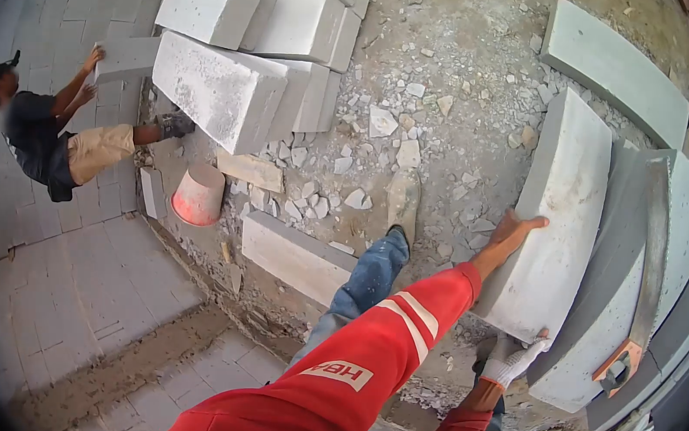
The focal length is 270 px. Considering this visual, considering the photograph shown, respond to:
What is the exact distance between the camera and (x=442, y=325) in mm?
339

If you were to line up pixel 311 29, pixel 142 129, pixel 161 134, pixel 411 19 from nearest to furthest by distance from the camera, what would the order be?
pixel 311 29
pixel 411 19
pixel 142 129
pixel 161 134

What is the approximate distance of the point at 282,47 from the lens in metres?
0.627

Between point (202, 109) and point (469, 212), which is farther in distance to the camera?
point (469, 212)

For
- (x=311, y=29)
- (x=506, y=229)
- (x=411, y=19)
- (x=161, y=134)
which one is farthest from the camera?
(x=161, y=134)

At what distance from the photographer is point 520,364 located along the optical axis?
0.355 m

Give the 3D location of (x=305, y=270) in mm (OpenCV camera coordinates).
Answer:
(-146, 209, 978)

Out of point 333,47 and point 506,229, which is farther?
point 333,47

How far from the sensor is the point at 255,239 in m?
1.080

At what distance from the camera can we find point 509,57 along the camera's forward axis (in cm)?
56.7

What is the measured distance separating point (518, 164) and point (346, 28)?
26.07 inches

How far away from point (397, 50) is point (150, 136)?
3.807 ft

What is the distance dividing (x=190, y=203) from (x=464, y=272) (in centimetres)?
114.0

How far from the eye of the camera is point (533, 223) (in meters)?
0.390

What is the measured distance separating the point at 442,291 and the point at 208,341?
1.311 metres

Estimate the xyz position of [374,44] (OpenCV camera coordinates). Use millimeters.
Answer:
(96, -557, 735)

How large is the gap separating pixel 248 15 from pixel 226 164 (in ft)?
2.581

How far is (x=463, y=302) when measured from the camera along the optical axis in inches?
13.94

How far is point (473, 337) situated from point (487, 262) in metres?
0.636

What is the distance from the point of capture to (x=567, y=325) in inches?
14.63

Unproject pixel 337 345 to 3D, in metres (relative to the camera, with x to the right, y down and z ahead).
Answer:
(-0.009, 0.150, 0.281)

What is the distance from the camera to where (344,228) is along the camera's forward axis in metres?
0.964

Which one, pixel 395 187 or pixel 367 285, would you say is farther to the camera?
pixel 395 187
